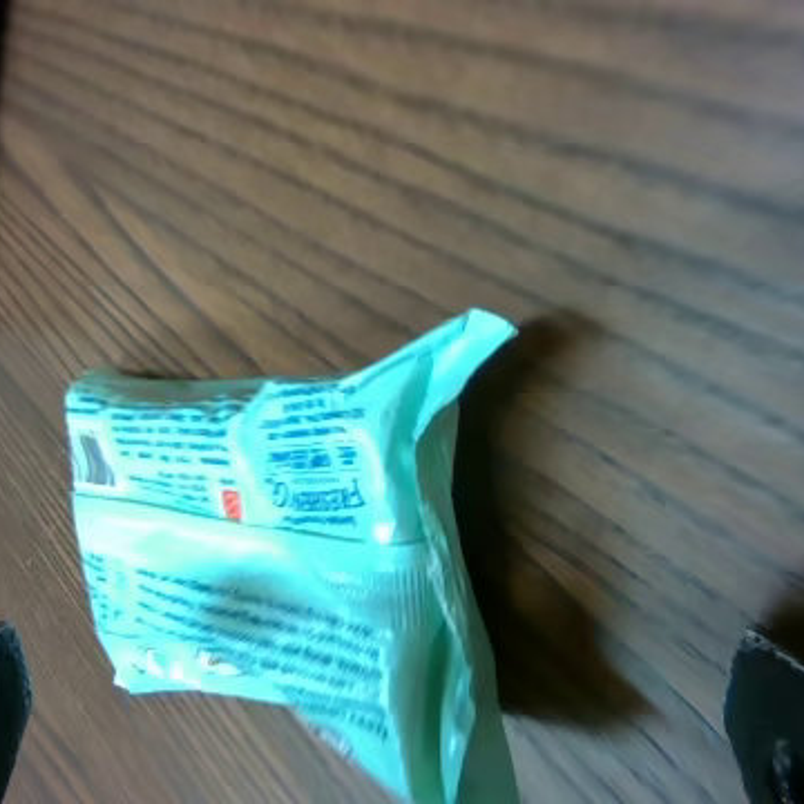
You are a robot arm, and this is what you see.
**which way to nudge the arm for the teal packet seen at 282,595, left or right
Use a full sentence.**
For alignment with the teal packet seen at 282,595, the direction of travel is left.

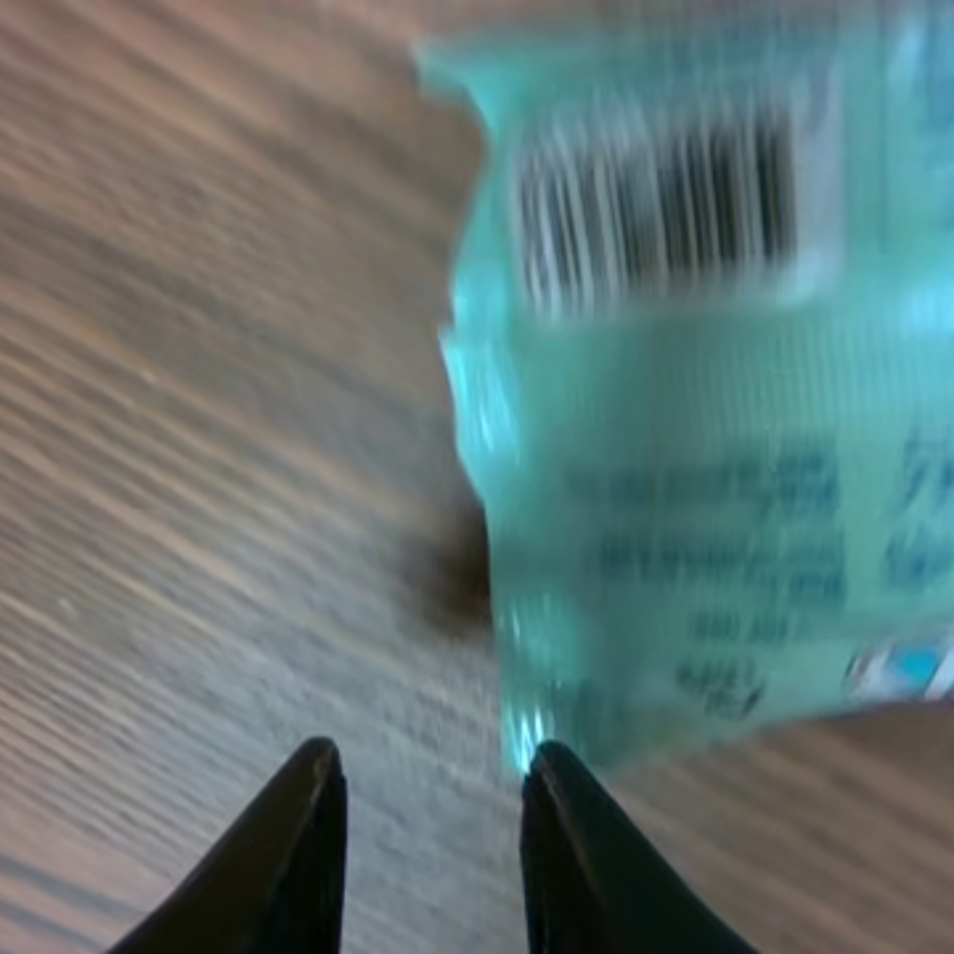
**which way to nudge the arm for the teal packet seen at 865,343, left or right
Use a full sentence.**
For alignment with the teal packet seen at 865,343, the direction of travel is right.

